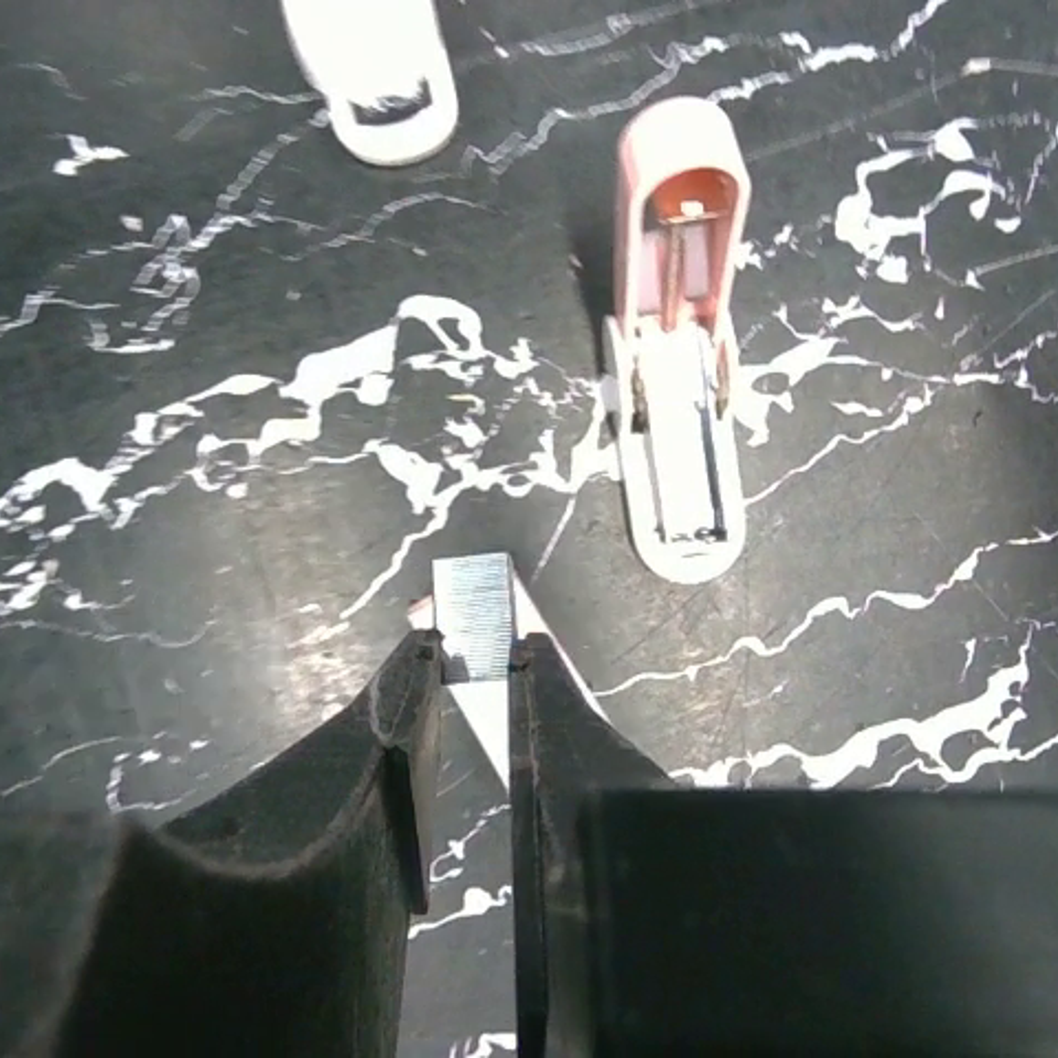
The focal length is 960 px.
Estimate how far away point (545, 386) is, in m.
0.241
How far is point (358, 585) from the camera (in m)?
0.244
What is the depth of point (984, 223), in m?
0.237
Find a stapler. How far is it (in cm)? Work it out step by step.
Position in the image: (675, 358)
Opposite edges: (604, 339), (734, 341)
Apparent size = √((734 − 604)² + (341 − 339)²) = 130 px
Real size ≈ 3.0 cm
Depth = focal length × real size / apparent size = 960 × 3.0 / 130 = 22.2 cm
